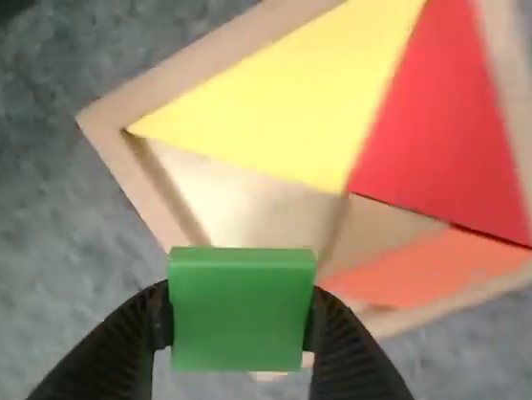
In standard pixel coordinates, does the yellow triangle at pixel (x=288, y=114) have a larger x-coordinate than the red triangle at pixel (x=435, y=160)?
no

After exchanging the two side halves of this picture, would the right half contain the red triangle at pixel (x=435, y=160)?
no

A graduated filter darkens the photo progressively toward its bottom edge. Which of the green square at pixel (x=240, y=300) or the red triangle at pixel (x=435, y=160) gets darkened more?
the green square

